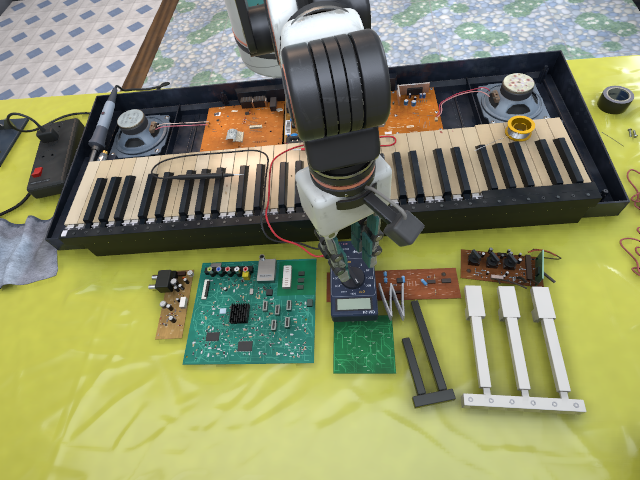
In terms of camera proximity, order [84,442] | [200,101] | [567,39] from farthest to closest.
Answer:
[567,39]
[200,101]
[84,442]

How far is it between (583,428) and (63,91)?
2.673 m

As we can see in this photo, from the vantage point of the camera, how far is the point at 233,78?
2.118 meters

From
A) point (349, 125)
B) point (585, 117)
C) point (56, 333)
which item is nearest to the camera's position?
point (349, 125)

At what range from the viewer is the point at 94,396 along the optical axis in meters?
0.563

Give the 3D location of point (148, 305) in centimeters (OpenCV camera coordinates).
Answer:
(-26.9, 10.3, 63.0)

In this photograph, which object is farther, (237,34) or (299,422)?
(237,34)

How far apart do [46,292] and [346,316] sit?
0.501 m

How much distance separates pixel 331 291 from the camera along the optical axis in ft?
1.900

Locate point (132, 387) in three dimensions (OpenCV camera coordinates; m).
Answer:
(-0.263, 0.207, 0.564)

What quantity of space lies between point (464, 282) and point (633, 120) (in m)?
0.466

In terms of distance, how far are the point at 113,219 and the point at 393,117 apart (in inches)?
20.76

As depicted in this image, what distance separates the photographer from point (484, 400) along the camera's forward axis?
48.8cm

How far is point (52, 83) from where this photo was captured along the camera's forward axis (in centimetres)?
227.8

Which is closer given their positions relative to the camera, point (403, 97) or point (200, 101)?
point (403, 97)

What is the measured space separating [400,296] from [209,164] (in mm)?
390

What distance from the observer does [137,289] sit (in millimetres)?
648

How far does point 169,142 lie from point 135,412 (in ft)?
1.631

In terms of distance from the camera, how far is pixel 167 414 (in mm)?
539

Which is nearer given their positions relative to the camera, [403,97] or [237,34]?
[403,97]

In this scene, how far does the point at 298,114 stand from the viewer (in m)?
0.284

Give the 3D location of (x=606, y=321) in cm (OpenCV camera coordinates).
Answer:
(38.6, 11.0, 54.2)

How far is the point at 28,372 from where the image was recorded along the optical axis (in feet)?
1.943
